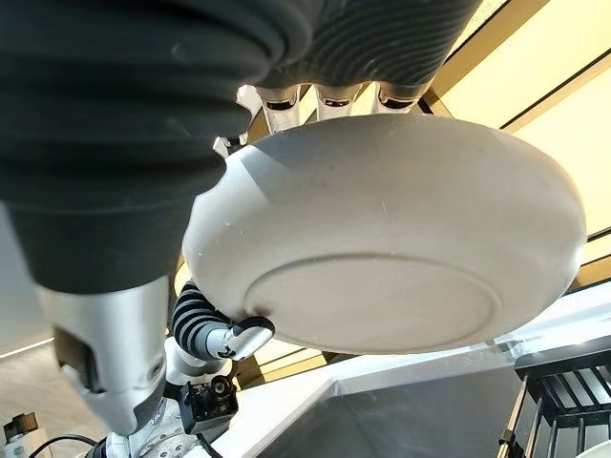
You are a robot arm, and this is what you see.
Could you estimate how far the surface at (x=316, y=164) is from the camera?
[a] 59 mm
[b] 96 mm
b
Tell me if the surface at (x=408, y=132) is nearer to the camera than 210 mm.
[a] Yes
[b] No
a
Give the depth of the surface at (x=392, y=159) relative to the camera.
[a] 40 mm
[b] 92 mm
[c] 61 mm
b
